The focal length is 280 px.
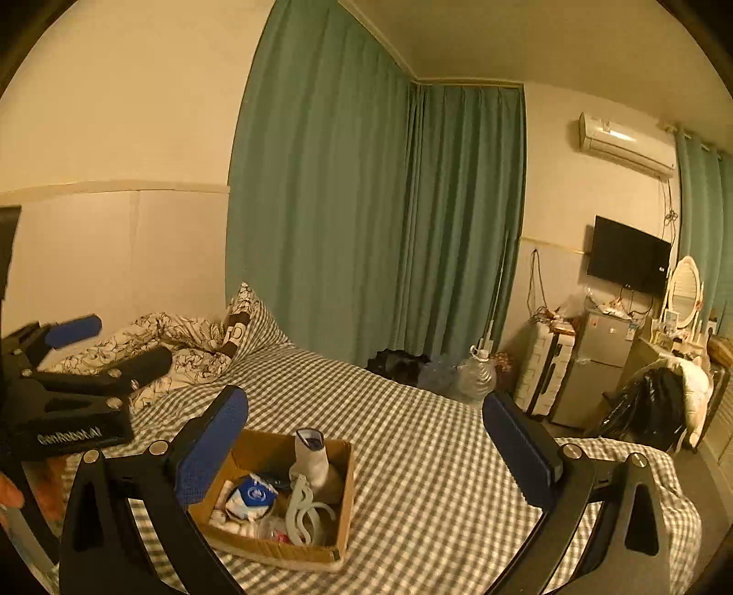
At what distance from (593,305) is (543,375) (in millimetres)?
584

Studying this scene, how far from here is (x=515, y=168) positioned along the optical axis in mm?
1755

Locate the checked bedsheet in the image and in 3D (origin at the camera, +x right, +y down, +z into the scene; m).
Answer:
(412,440), at (0.091, 0.262, 0.511)

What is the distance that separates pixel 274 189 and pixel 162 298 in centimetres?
63.1

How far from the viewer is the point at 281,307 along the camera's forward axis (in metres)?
1.255

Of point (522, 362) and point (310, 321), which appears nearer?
point (310, 321)

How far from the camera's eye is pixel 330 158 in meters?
1.267

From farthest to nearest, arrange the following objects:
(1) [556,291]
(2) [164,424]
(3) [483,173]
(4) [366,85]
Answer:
(3) [483,173]
(1) [556,291]
(4) [366,85]
(2) [164,424]

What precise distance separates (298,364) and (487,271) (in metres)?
1.747

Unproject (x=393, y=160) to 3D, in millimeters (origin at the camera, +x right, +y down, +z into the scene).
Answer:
(194, -1071, 1856)

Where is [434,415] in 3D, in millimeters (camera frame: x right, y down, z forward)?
(150, 241, 583)

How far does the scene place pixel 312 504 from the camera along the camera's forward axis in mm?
303

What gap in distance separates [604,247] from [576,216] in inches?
12.46

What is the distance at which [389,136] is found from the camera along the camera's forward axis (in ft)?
5.649

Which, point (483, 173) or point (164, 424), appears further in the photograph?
point (483, 173)

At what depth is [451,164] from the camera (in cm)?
200.1

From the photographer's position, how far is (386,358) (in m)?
2.300

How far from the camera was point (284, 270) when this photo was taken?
123.5 centimetres
